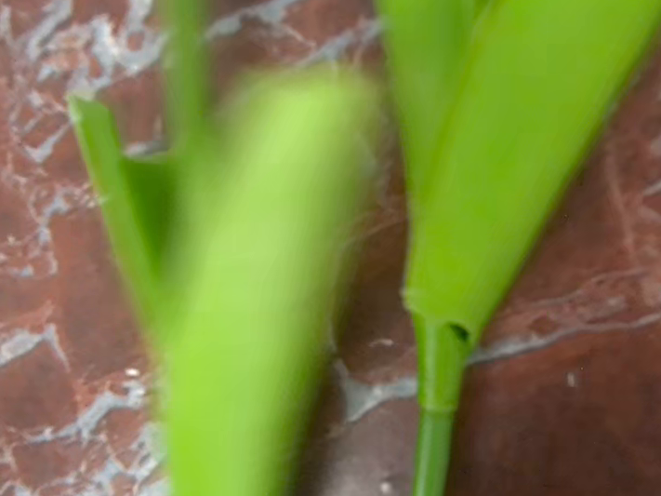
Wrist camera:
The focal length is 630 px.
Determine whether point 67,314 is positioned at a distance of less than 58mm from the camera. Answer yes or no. no
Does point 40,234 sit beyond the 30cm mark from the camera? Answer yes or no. no
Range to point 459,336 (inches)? The depth is 3.4in.
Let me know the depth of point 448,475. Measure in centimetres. Around 9.2cm.
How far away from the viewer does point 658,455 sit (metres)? The depth is 0.081m.
